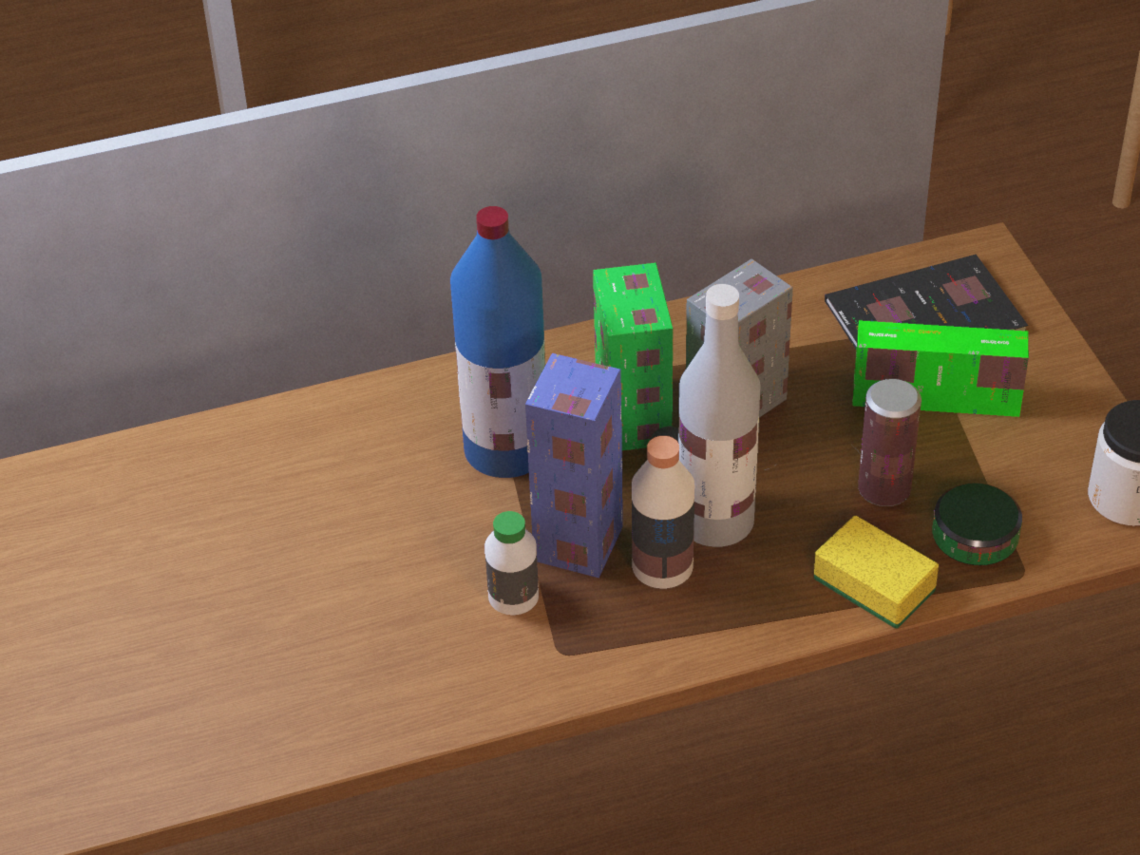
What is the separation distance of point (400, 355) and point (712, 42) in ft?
1.737

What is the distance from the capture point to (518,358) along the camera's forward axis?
2297mm

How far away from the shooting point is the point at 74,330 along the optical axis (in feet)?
8.643

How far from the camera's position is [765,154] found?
9.106 feet

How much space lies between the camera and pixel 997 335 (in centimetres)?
241.5

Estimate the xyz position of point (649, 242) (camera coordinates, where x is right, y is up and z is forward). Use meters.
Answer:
(0.094, 0.220, 2.815)

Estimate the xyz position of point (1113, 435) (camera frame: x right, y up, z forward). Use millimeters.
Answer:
(526, -8, 2289)

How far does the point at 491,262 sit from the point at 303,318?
54.9 cm

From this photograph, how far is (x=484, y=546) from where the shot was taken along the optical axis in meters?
2.249

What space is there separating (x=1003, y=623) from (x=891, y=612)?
106.7 cm

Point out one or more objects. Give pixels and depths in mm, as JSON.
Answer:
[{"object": "can", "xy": [889, 442], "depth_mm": 2300}, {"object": "bottle", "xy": [720, 426], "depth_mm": 2217}]

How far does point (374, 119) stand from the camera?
2563mm

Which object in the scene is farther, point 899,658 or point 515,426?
point 899,658

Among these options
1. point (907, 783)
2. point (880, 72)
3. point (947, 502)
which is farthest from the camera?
point (907, 783)

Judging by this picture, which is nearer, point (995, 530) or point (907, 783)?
point (995, 530)

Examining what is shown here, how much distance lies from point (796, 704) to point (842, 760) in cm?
10.8

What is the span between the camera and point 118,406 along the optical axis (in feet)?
8.963

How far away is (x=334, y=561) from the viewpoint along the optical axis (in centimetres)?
233.8
